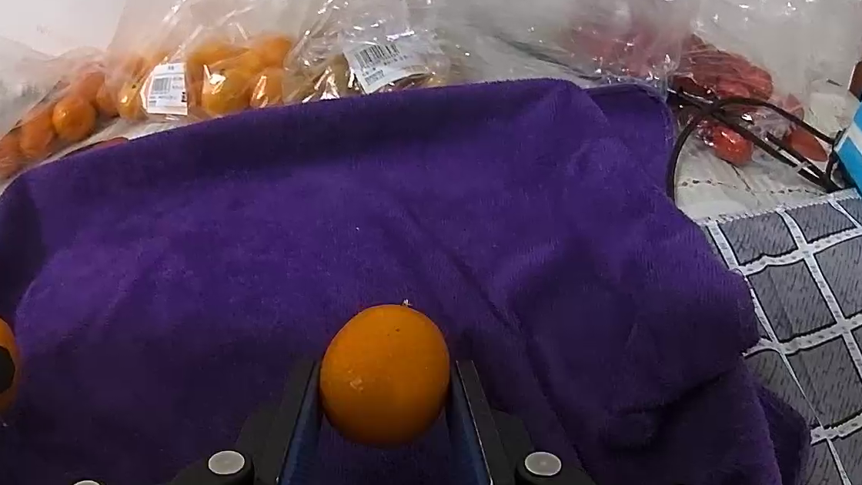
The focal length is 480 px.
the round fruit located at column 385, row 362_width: 3 centimeters.
